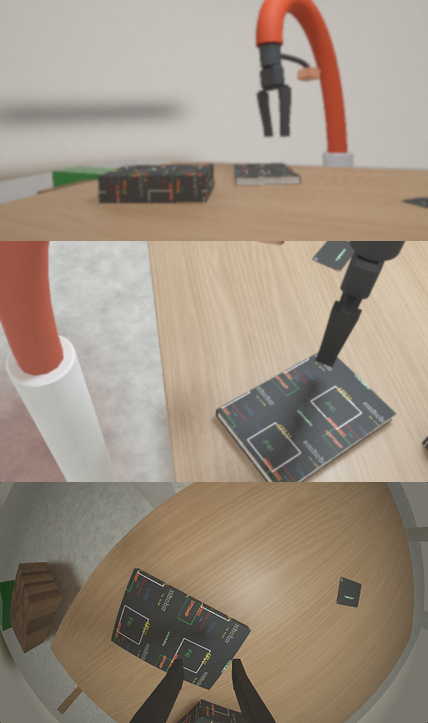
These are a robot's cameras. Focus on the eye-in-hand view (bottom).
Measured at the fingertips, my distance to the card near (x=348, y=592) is 309 millimetres.
